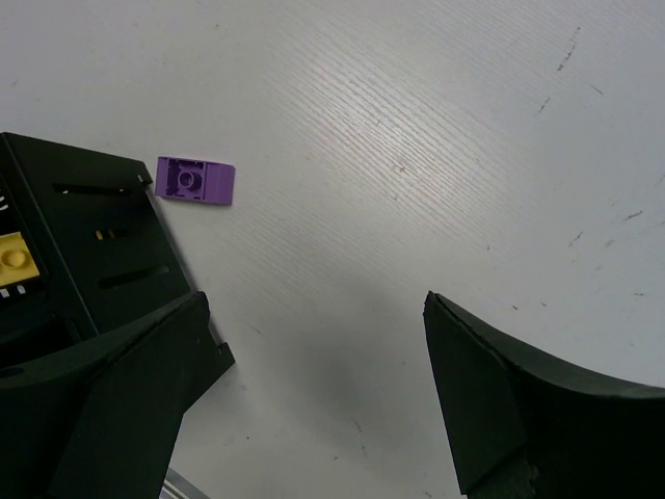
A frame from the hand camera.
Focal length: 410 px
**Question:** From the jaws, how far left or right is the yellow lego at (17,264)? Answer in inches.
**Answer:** Left by 7.9 in.

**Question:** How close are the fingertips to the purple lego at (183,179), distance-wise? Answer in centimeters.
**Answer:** 22.4 cm.

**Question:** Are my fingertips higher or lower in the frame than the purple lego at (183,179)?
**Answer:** Lower.

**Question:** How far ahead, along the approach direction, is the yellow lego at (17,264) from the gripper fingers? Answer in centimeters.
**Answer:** 7.8 cm.

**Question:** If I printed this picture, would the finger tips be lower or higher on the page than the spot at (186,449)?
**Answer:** Higher.

